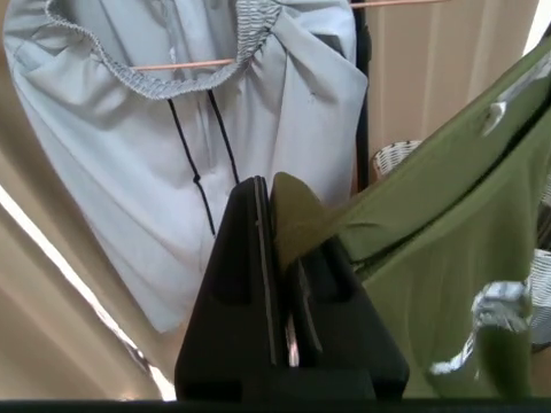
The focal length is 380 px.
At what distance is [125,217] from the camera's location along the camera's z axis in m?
0.569

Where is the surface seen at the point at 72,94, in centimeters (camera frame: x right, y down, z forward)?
(-24.9, -13.8, 43.8)

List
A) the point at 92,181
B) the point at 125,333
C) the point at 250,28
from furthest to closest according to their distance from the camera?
the point at 125,333
the point at 92,181
the point at 250,28

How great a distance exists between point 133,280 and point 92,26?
468mm

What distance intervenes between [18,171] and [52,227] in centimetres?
11.3

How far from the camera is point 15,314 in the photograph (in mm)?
636

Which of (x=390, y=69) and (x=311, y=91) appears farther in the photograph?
(x=390, y=69)

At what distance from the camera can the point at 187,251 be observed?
22.40 inches

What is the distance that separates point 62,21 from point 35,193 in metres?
0.286

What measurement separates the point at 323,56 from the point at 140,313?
664mm

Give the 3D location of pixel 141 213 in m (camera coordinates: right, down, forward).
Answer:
(-0.201, 0.011, 0.546)

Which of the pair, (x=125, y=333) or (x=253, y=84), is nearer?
(x=253, y=84)

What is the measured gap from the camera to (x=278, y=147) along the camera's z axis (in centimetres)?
42.1

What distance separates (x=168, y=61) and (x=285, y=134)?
170 mm

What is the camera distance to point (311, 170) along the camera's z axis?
42.9 cm

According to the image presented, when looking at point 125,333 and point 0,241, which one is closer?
point 0,241

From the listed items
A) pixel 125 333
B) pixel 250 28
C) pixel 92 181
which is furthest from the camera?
pixel 125 333

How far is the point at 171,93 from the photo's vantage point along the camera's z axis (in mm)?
379

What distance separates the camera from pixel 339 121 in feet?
1.280

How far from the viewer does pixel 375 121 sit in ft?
3.101

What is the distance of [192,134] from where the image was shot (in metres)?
0.454

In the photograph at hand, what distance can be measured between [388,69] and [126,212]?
661 millimetres

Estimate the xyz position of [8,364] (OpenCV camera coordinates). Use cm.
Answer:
(-49.3, 29.2, 64.4)
